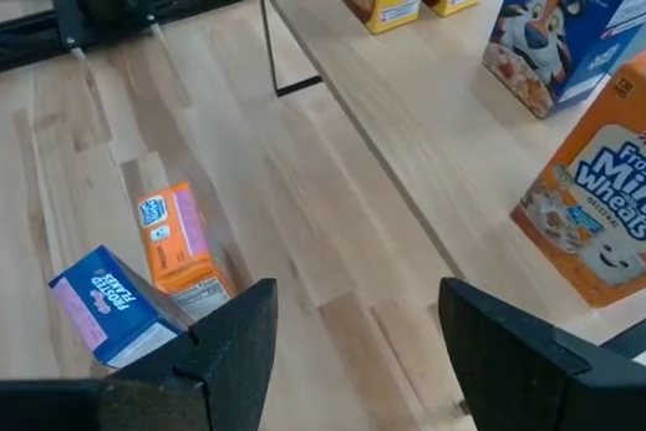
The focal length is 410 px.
The vertical component of the blue cereal box at (x=559, y=39)'s offset from the gripper axis, in the wrist image, is 76mm up.
Distance from the claw tips to the orange box at (x=188, y=278) is estimated at 189mm.
To be in line with the blue cereal box at (x=559, y=39), the fingertips should slide 134mm to the right.
The blue cereal box at (x=559, y=39) sits 247mm from the camera.
